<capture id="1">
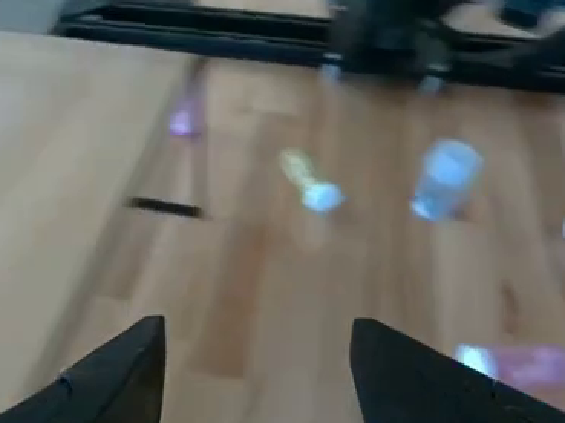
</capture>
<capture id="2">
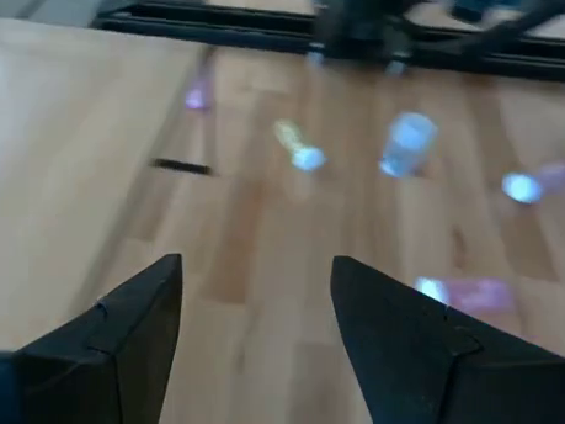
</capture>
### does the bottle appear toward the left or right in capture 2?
right

